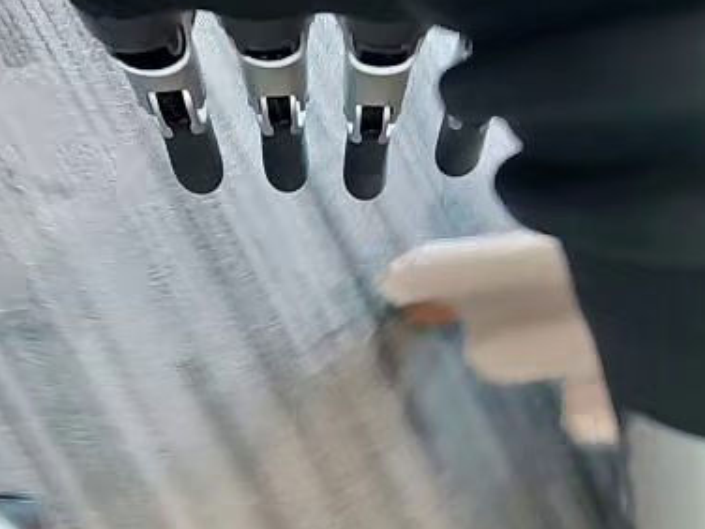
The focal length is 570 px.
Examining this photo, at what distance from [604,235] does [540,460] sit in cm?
72.8

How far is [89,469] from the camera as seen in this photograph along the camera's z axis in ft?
1.614

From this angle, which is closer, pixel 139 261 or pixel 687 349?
pixel 687 349

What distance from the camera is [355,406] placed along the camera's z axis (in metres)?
0.619

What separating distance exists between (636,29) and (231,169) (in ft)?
1.744

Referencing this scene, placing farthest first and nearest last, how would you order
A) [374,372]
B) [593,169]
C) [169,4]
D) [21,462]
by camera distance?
[374,372], [21,462], [169,4], [593,169]

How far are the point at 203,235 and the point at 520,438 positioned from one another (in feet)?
1.484

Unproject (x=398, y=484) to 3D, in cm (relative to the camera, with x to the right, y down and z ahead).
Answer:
(5.0, 24.4, 64.1)

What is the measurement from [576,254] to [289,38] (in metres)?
0.090

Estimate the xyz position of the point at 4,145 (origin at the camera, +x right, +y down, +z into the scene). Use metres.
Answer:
(-0.295, -0.101, 0.460)

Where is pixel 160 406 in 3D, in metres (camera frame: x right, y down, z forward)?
(-0.180, 0.132, 0.522)

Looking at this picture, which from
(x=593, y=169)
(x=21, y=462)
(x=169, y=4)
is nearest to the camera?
(x=593, y=169)

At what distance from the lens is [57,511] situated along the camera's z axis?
48.0cm

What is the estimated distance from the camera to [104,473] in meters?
0.498

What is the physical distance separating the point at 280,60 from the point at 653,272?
10.7cm

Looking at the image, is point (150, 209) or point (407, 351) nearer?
point (150, 209)

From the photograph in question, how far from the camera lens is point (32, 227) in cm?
47.0

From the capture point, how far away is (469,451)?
0.679 metres

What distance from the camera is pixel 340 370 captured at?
2.003 feet

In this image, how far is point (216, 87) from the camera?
0.548 m

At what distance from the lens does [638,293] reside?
0.220 ft

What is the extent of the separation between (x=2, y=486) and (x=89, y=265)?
0.645 feet

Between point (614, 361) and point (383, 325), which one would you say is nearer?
point (614, 361)
